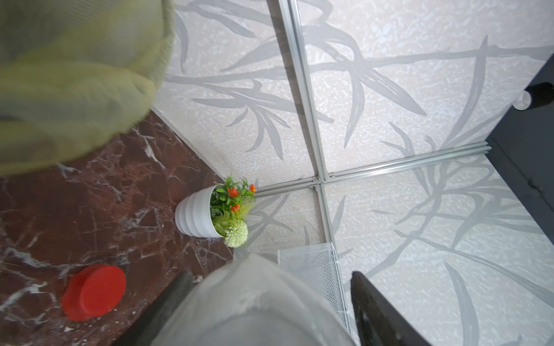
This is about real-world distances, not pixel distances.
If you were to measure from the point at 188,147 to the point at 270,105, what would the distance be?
0.920ft

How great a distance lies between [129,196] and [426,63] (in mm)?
716

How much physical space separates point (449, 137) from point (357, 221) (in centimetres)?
40.8

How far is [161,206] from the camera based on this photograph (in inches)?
18.22

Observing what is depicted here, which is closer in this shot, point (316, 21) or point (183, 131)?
point (316, 21)

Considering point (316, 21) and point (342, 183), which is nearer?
point (316, 21)

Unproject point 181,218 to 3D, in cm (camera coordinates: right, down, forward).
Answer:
(-23.4, 10.9, 48.0)

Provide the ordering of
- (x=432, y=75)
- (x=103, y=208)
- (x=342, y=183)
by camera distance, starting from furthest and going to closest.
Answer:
(x=342, y=183), (x=432, y=75), (x=103, y=208)

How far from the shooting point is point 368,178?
77.3 centimetres

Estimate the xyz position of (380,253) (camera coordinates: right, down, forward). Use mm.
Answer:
(344, 250, 639)

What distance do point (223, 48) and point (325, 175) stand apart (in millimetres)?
531

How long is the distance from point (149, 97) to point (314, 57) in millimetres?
411

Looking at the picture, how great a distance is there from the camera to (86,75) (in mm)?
82

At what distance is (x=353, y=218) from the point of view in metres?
0.718

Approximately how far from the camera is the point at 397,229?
658mm

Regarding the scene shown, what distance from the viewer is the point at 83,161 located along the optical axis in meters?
0.328

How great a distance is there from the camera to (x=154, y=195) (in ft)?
1.479

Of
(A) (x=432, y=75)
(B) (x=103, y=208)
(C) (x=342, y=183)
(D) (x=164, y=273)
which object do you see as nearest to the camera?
(B) (x=103, y=208)

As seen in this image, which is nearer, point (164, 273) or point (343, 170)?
point (164, 273)

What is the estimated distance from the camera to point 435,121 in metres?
0.600

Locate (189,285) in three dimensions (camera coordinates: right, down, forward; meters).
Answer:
(-0.039, 0.048, 0.086)

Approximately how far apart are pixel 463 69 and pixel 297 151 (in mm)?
471

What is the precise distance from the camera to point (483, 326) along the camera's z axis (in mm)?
492
